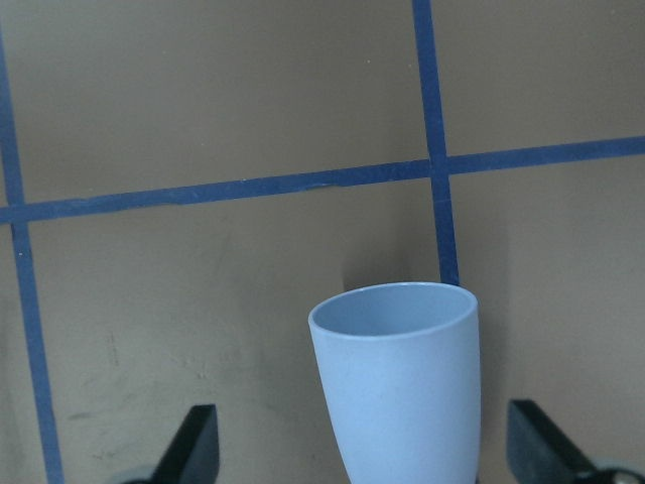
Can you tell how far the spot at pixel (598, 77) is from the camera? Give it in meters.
0.250 meters
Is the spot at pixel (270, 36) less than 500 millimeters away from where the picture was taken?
yes
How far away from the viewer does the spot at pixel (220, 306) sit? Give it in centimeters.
26.1 centimeters
